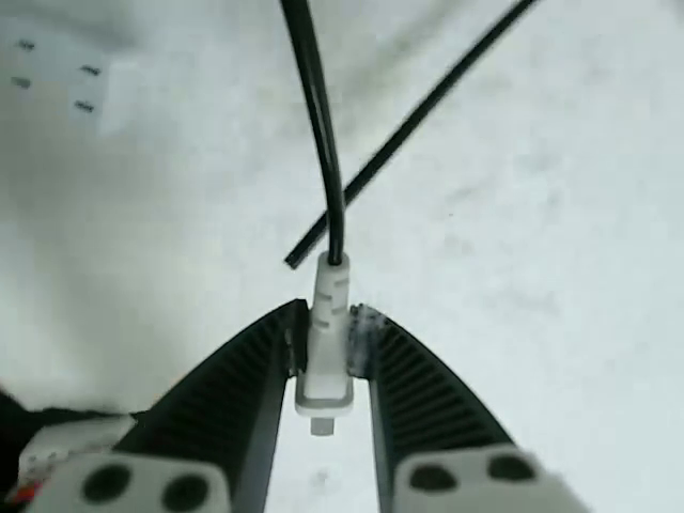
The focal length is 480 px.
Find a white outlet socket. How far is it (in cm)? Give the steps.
Position in the image: (58, 59)
Opposite edges: (46, 107), (78, 23)
Size in pixels = √((78 − 46)² + (107 − 23)²) = 90 px
True size ≈ 3.4 cm
Depth = focal length × true size / size in pixels = 480 × 3.4 / 90 = 18.1 cm
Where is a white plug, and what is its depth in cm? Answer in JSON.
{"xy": [324, 398], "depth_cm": 12.6}
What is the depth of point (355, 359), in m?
0.12
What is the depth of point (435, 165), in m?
0.20
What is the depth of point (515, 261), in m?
0.21
